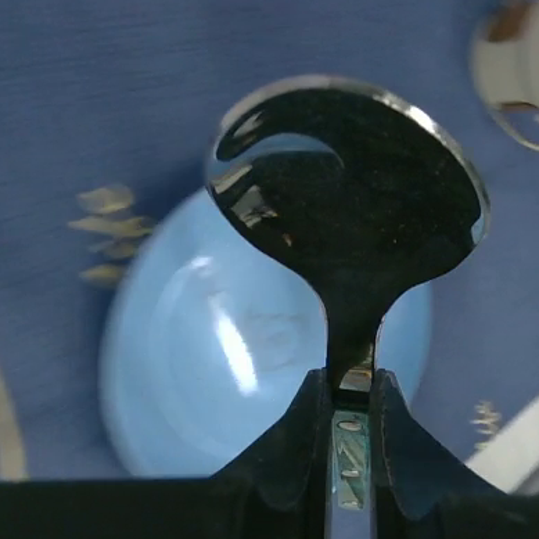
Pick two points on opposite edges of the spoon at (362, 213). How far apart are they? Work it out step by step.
Physical size ≈ 5.2 cm
Edges: (278, 82), (410, 288)
Size in pixels = √((410 - 278)² + (288 - 82)²) = 245 px
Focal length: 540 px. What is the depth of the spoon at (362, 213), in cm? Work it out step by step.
Distance from the camera = focal length × physical size / size in pixels = 540 × 5.2 / 245 = 11.5 cm
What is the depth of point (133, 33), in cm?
22.8
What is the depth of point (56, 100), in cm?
21.6
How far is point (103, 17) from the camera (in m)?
0.220
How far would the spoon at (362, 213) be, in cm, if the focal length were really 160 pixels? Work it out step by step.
Distance from the camera = focal length × physical size / size in pixels = 160 × 5.2 / 245 = 3.4 cm
